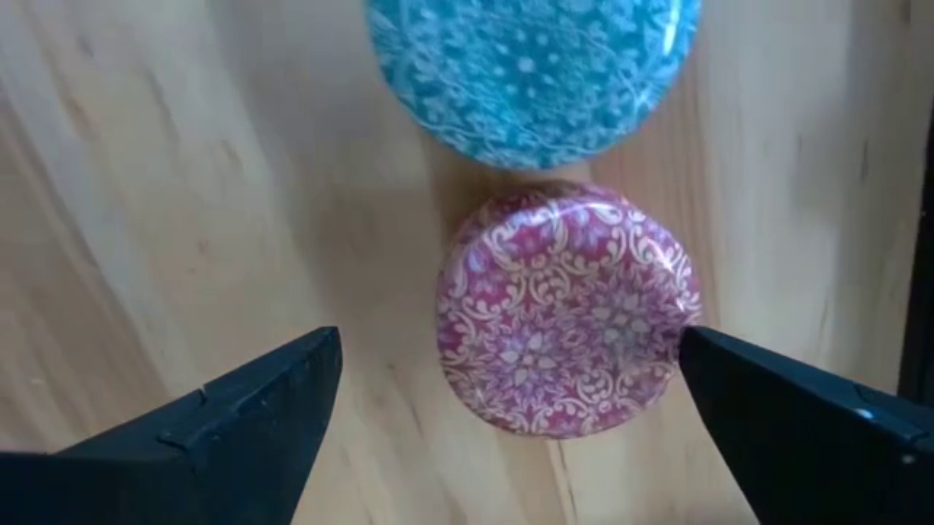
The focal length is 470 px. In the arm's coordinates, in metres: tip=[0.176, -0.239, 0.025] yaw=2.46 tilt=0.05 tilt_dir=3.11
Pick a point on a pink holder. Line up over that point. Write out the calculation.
Pink holder: at (568, 309)
Going straight down, the gripper lands at: (521, 342)
Gap right in the picture ≈ 0.010 m
Gap up in the picture ≈ 0.008 m
Picture right, in the arm's axes = (cos(yaw), sin(yaw)) = (cos(2.46), sin(2.46)) = (-0.777, 0.630)
Picture up, in the arm's axes = (-sin(yaw), cos(yaw)) = (-0.630, -0.777)
Move = gap right × picture right + gap up × picture up = 0.010 × (-0.777, 0.630) + 0.008 × (-0.630, -0.777) = (-0.013, 0.000) m
New position = tip + move = (0.176, -0.239) + (-0.013, 0.000) = (0.163, -0.239) m
Length of the move = √((-0.013)² + 0.000²) = 0.013 m
Lined up already (within 0.02 m)? 0.013 < 0.02, so yes
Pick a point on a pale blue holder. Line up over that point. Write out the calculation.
Pale blue holder: at (529, 66)
Going straight down, the gripper lands at: (521, 342)
Gap right in the picture ≈ -0.002 m
Gap up in the picture ≈ 0.059 m
Picture right, in the arm's axes = (cos(yaw), sin(yaw)) = (cos(2.46), sin(2.46)) = (-0.777, 0.630)
Picture up, in the arm's axes = (-sin(yaw), cos(yaw)) = (-0.630, -0.777)
Move = gap right × picture right + gap up × picture up = -0.002 × (-0.777, 0.630) + 0.059 × (-0.630, -0.777) = (-0.036, -0.047) m
New position = tip + move = (0.176, -0.239) + (-0.036, -0.047) = (0.140, -0.286) m
Length of the move = √((-0.036)² + (-0.047)²) = 0.059 m
Lined up already (within 0.02 m)? 0.059 ≥ 0.02, so no
